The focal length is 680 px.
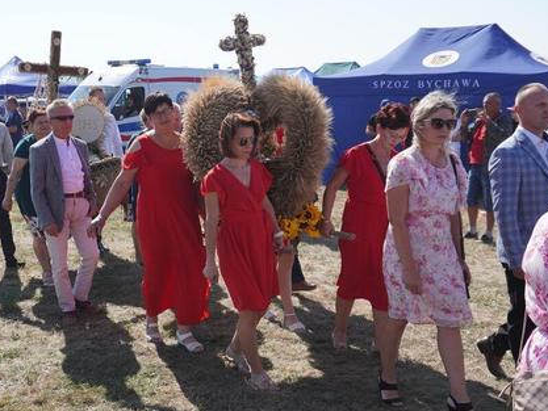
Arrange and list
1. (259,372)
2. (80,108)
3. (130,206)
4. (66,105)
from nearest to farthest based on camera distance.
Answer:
1. (259,372)
2. (66,105)
3. (80,108)
4. (130,206)

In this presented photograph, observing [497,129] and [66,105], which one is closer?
[66,105]

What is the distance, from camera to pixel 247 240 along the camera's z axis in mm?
4143

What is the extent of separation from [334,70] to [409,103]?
14084mm

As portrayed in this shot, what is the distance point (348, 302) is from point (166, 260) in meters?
1.40

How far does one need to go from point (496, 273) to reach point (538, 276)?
5749mm

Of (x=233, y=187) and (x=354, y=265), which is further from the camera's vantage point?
(x=354, y=265)

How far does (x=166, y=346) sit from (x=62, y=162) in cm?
175

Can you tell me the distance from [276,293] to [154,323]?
1.41 meters

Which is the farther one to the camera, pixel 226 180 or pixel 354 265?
pixel 354 265

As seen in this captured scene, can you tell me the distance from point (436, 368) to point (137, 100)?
11.7 metres

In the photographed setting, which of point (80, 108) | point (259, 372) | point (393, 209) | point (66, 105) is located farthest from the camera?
point (80, 108)

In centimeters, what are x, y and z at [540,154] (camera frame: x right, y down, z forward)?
(147, -28, 390)

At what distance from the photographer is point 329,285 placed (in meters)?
7.11

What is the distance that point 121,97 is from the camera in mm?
15044

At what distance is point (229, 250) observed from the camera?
13.6 feet

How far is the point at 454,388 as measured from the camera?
3.86 m

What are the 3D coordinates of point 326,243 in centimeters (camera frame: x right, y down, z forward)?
(69, 50, 905)

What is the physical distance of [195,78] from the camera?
637 inches

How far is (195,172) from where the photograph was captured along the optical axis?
4649 millimetres

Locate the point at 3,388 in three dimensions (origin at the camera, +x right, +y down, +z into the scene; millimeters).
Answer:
(-1828, 1236, 4433)

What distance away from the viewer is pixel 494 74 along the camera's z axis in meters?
12.7

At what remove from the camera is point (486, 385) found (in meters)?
4.57
